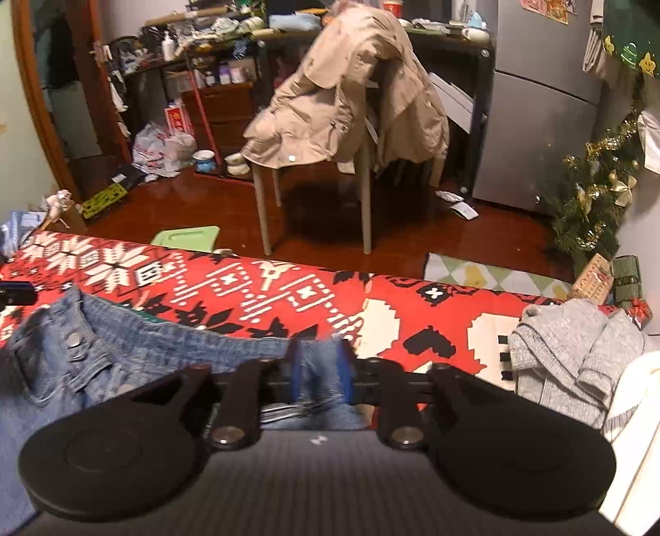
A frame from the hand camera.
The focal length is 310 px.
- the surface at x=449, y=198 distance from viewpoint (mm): 1255
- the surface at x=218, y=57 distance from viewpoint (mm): 1286
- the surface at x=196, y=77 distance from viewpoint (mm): 1356
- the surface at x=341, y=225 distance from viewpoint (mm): 1171
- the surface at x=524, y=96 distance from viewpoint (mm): 827
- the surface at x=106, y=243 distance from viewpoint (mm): 354
